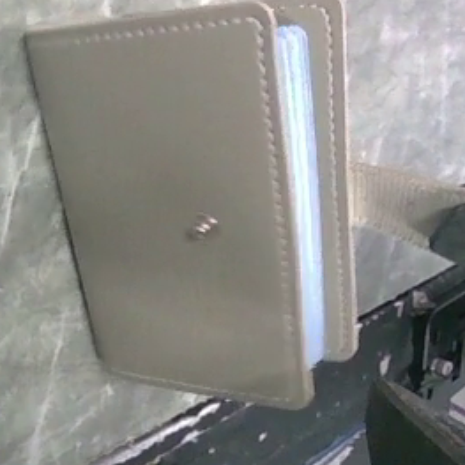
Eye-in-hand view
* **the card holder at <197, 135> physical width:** 8.1 centimeters
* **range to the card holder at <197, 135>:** 17.1 centimeters
